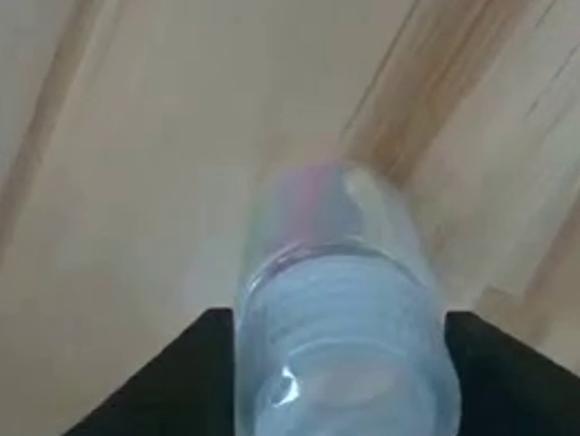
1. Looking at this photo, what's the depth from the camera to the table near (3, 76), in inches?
Around 5.4 in.
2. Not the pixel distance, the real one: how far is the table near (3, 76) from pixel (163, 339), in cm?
Around 6.5 cm.
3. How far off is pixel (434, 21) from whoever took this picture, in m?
About 0.133 m.
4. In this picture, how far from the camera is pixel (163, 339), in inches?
Its depth is about 6.3 in.
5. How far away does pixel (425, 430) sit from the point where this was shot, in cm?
I'd estimate 9.4 cm.
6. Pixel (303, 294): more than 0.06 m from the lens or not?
Yes
